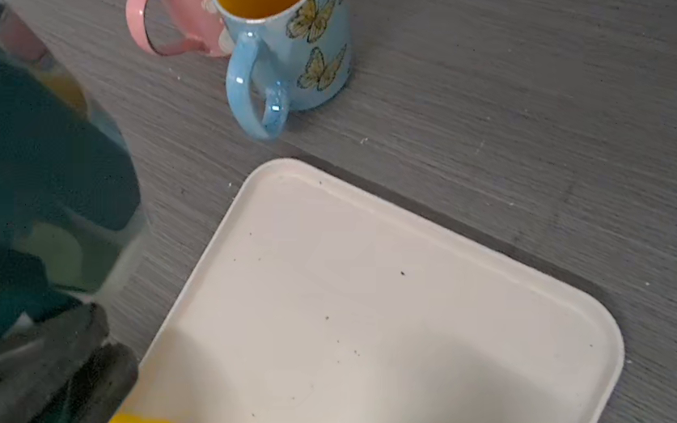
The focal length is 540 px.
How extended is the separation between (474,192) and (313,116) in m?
0.136

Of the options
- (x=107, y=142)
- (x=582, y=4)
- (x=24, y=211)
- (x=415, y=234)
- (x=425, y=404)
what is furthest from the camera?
(x=582, y=4)

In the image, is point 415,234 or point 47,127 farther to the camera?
point 415,234

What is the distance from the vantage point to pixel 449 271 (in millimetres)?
398

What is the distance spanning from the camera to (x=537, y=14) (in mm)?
459

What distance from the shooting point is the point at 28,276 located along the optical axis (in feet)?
0.354

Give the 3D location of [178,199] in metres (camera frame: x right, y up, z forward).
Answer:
(-0.141, 0.010, 0.451)

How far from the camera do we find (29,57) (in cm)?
10.5

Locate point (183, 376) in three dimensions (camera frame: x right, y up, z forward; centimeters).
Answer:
(-12.0, -11.9, 39.6)

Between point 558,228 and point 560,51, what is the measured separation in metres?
0.127

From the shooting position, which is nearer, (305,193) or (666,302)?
(666,302)

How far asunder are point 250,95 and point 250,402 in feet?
0.671

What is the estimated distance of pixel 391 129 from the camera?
1.460ft

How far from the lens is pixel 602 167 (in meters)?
0.412

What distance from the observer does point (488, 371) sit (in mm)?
374

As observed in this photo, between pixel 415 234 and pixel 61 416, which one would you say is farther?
pixel 415 234

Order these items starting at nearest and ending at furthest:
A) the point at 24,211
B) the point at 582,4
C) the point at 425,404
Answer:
1. the point at 24,211
2. the point at 425,404
3. the point at 582,4

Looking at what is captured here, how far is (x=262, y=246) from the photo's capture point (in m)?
0.423

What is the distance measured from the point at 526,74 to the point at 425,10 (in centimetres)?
9.4

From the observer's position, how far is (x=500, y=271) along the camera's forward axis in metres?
0.392

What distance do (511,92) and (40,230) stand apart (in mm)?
389

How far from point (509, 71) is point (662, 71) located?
0.091 metres

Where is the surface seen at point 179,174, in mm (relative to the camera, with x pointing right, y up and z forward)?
(-142, 30, 460)
